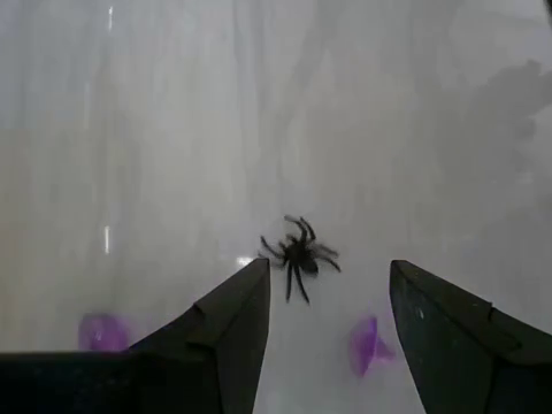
the purple trinket at (x=366, y=343)–the surface at (x=82, y=102) distance: 15 centimetres
the black spider at (x=298, y=255)–the surface at (x=459, y=284) distance: 8 centimetres
the surface at (x=365, y=96)–the surface at (x=467, y=30) distance: 8 centimetres
the surface at (x=205, y=30)–the surface at (x=37, y=322) distance: 14 centimetres
the surface at (x=365, y=96) depth: 18 centimetres
